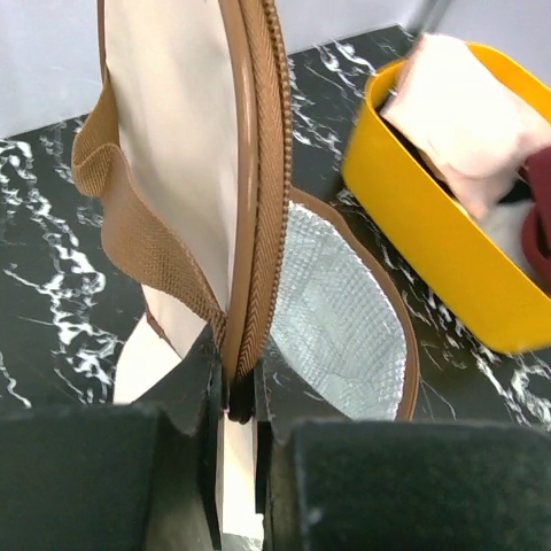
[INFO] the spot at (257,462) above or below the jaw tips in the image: below
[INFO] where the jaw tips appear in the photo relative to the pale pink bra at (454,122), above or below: below
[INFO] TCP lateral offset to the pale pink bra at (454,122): right by 7.4 inches
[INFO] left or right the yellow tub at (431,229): right
